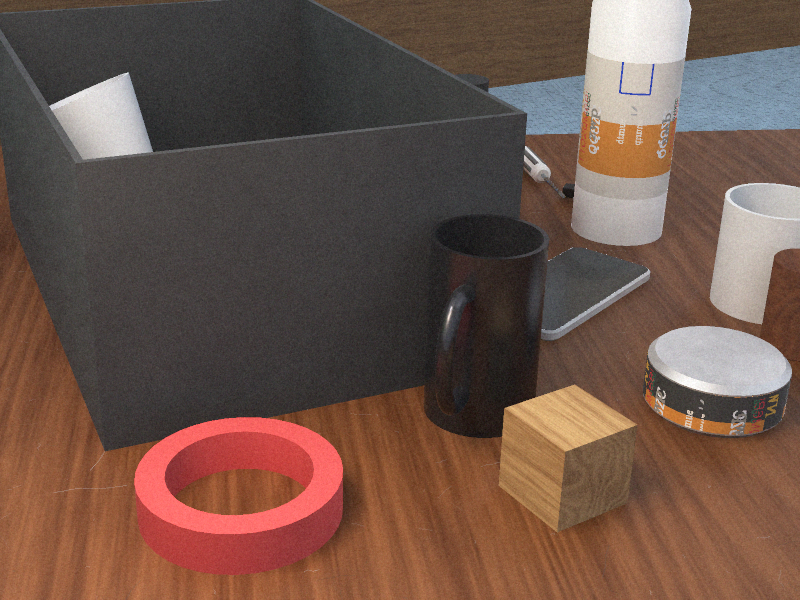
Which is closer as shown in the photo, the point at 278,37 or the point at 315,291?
the point at 315,291

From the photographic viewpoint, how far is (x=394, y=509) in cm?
60.5

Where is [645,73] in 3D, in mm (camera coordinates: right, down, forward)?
(187, -173, 879)

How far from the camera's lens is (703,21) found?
4.99 m

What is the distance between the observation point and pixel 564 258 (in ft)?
2.93

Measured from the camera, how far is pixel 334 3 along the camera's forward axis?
159.61 inches

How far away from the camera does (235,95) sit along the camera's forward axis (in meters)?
0.99

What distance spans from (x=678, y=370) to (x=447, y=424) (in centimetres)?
14.0

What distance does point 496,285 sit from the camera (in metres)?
0.63

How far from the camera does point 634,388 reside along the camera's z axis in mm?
727

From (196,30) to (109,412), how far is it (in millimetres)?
426

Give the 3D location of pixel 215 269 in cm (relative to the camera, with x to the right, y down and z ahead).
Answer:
(-10.1, -1.7, 63.1)

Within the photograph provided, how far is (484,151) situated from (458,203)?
1.34 inches

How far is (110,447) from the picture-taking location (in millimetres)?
648

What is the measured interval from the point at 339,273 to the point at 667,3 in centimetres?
37.0

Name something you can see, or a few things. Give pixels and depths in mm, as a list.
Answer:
- cube [566, 456]: 571 mm
- mug [485, 319]: 637 mm

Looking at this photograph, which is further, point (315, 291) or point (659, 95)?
point (659, 95)
